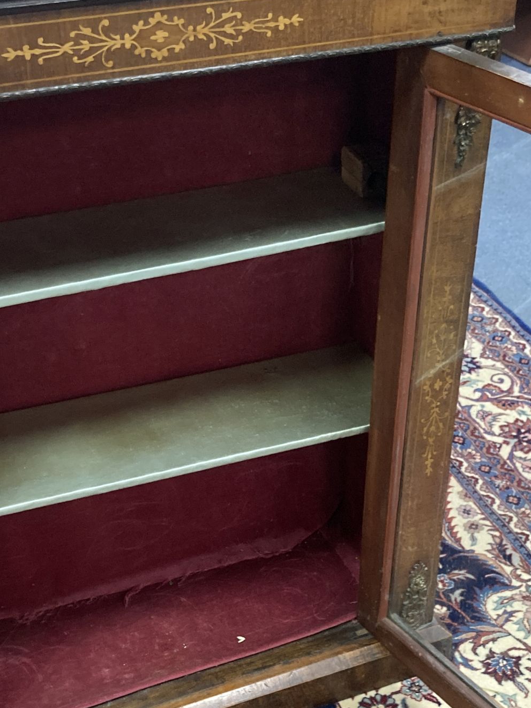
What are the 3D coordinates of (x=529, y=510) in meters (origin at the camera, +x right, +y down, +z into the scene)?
(0.59, 0.35, 2.39)

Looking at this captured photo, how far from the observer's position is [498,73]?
1.36 meters

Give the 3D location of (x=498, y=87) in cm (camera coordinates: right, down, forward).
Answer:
(28, -32, 135)

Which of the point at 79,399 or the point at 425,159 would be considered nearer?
the point at 425,159

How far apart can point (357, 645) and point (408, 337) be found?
62 centimetres

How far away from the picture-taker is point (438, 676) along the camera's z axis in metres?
1.68

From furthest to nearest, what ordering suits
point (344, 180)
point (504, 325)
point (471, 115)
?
point (504, 325) > point (344, 180) > point (471, 115)

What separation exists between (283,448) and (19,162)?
586 millimetres

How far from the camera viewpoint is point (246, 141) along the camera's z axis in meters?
1.77

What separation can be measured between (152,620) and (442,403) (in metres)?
0.70

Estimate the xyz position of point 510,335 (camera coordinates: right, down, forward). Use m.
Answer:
(0.70, -0.05, 3.09)

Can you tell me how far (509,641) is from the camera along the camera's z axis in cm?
199

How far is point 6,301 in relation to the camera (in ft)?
4.73

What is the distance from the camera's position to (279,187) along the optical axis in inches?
69.9

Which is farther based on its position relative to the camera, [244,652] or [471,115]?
[244,652]

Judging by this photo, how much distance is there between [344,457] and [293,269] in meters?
0.43

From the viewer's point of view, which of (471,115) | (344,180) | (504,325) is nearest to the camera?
(471,115)

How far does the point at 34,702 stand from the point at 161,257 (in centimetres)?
81

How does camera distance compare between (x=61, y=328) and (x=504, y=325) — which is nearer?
(x=61, y=328)

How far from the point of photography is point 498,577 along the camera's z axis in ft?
7.24

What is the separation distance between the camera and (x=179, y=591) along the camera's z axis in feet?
6.75

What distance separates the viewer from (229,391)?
1.88 metres

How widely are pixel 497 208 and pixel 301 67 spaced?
2199 mm
